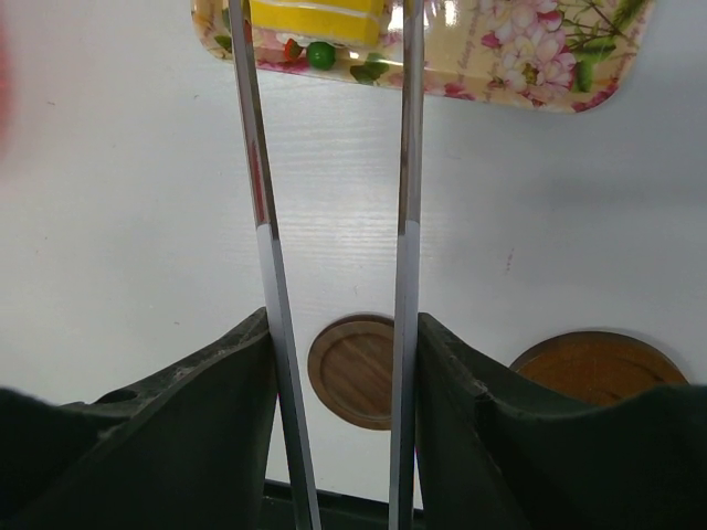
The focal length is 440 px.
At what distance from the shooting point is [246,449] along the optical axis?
0.315 ft

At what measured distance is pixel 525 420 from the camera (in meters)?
0.05

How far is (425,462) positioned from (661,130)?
198 mm

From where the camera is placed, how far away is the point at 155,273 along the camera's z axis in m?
0.31

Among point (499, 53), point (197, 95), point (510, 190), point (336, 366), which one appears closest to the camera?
point (499, 53)

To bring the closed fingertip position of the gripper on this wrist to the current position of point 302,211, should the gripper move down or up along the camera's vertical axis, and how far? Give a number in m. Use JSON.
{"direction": "up", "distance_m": 0.049}

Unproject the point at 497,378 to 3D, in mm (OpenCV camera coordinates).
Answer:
(28, 23, 84)

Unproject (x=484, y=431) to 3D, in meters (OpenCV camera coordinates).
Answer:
(0.020, 0.025, 0.063)

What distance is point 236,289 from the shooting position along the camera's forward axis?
0.984 ft

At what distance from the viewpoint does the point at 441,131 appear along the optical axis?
0.755 feet

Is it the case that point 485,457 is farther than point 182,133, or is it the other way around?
point 182,133

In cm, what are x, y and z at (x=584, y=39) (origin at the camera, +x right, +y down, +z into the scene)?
(10.8, -10.3, 19.8)

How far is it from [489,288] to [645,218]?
0.285 feet

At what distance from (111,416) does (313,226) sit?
227 millimetres

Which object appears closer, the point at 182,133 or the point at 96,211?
the point at 182,133

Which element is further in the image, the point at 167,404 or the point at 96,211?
the point at 96,211

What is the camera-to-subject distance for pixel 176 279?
0.31 meters

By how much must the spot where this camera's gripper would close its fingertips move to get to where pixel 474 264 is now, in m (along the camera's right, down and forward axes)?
(0.075, -0.017, 0.103)

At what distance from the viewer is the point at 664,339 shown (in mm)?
241

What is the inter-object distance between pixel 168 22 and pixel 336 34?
4.37 inches

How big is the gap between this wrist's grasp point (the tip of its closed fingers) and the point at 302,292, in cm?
14.1

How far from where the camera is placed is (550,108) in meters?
0.20

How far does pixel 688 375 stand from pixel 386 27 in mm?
255

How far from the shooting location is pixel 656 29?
19.2 cm

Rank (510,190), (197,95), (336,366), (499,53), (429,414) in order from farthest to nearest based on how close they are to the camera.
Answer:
(336,366) → (197,95) → (510,190) → (499,53) → (429,414)

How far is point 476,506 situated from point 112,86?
0.978ft

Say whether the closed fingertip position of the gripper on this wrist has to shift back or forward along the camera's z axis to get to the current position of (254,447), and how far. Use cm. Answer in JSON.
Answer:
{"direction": "back", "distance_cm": 4.6}
